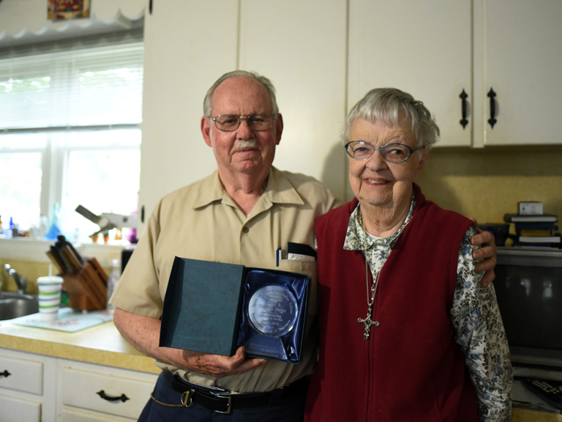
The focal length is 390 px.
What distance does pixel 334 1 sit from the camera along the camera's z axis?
1.64 meters

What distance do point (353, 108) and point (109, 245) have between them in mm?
1911

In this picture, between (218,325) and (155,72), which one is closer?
(218,325)

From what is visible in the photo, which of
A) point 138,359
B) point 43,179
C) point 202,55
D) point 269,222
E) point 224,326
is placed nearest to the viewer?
point 224,326

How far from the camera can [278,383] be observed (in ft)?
3.55

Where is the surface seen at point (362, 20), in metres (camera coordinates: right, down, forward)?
(0.34, -0.79, 1.61)

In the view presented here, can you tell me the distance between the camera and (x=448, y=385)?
95cm

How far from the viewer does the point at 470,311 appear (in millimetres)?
918

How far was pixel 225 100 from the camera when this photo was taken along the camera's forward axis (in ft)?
3.87

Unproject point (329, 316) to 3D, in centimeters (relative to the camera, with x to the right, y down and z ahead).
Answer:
(13, 28, 101)

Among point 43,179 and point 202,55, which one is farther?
point 43,179

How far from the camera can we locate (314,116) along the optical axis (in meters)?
1.67

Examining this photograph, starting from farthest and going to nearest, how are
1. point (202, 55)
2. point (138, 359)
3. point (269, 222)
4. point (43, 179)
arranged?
point (43, 179), point (202, 55), point (138, 359), point (269, 222)

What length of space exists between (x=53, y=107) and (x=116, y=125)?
52 centimetres

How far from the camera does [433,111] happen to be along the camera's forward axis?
1.55 m

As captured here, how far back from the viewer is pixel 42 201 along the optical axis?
2657 mm

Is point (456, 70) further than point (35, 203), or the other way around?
point (35, 203)

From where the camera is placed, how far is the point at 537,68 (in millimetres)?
1443

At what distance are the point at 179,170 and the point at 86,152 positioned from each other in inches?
44.9

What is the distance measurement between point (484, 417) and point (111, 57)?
8.59 feet

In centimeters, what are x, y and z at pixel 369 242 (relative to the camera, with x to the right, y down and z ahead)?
(23, 8, 101)

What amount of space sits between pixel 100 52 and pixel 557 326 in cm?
277

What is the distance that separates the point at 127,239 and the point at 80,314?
2.03ft
